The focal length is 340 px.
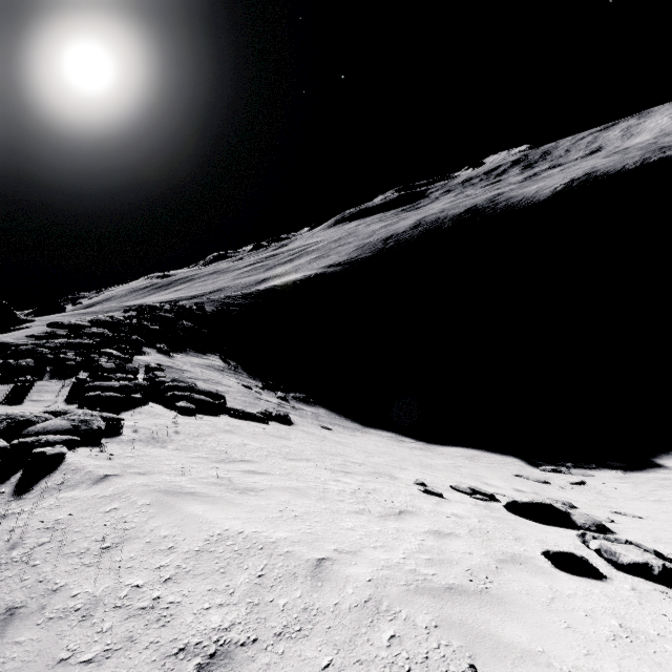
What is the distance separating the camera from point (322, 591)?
357 centimetres

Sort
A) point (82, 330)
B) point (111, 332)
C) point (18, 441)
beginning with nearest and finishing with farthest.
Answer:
point (18, 441) < point (82, 330) < point (111, 332)

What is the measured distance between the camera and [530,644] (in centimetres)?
305

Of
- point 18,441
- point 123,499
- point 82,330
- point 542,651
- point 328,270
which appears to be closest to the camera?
point 542,651

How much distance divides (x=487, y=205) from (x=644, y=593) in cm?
8481

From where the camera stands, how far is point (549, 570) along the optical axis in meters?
5.10

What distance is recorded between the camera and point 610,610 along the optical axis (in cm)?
401

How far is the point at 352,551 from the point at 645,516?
14776 millimetres

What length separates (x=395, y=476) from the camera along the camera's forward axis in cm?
1132

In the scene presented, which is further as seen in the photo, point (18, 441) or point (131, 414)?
point (131, 414)

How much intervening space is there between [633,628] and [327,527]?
12.2 ft

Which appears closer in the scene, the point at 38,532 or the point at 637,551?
the point at 38,532

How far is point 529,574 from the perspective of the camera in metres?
4.78

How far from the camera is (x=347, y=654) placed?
2941 mm

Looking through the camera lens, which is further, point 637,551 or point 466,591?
point 637,551

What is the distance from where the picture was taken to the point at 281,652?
295 cm

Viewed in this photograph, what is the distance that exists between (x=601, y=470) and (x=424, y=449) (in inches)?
388

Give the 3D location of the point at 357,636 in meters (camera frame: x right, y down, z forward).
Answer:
(0.20, 2.77, 3.10)

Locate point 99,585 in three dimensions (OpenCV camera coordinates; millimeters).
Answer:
(-2542, 2677, 3607)

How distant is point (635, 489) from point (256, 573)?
20.8 meters

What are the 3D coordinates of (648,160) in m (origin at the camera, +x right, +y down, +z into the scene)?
(54.39, -30.62, 58.50)

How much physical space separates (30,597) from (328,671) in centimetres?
313

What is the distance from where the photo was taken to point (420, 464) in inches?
621
